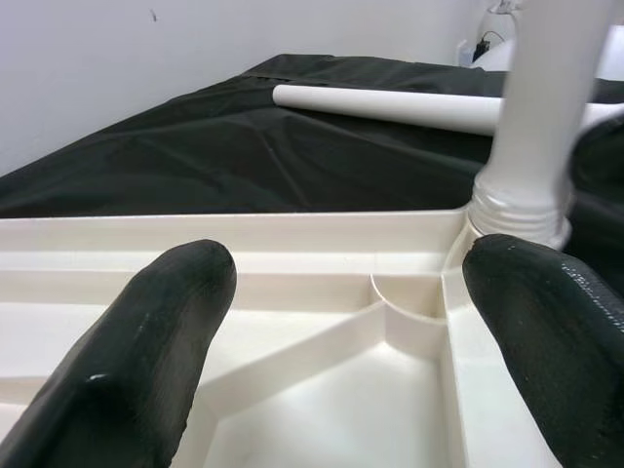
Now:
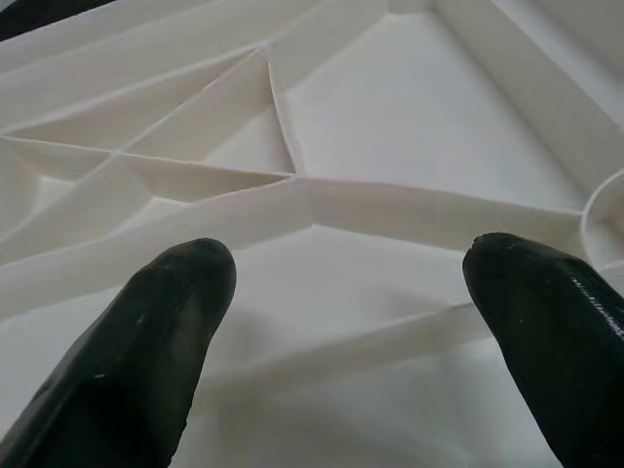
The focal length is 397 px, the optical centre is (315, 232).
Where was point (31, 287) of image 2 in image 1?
out of view
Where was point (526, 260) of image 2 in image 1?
on the gripper
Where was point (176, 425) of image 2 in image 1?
on the gripper
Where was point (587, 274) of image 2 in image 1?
on the gripper
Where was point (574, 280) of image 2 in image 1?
on the gripper
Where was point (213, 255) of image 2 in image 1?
on the gripper
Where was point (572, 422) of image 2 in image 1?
on the gripper
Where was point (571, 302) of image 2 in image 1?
on the gripper
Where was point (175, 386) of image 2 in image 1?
on the gripper
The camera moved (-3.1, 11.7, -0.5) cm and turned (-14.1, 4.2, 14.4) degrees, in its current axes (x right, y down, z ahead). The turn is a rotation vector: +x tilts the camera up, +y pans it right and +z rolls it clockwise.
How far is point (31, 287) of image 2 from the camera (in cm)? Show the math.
In image 1: out of view, so can't triangulate
Depth by eye ~ 14.6 cm
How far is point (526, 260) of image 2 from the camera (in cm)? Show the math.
In image 1: it moves with the camera, so can't triangulate
Depth by eye ~ 7.6 cm
